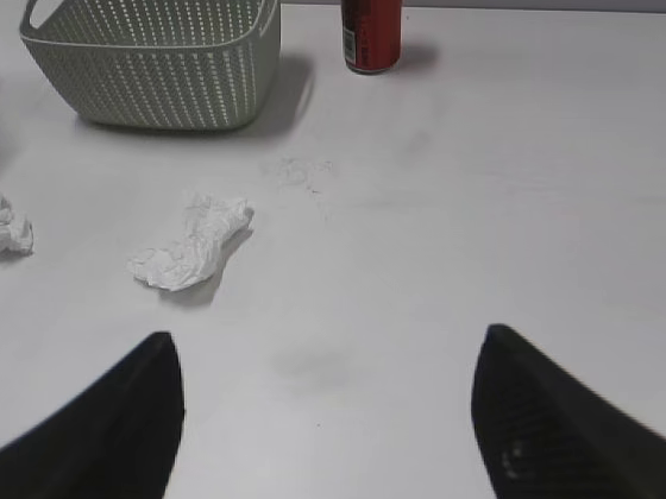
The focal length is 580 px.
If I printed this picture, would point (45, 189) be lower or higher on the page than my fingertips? higher
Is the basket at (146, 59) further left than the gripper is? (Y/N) Y
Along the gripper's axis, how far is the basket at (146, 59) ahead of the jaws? 372mm
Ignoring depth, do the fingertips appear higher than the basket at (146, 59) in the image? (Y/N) N
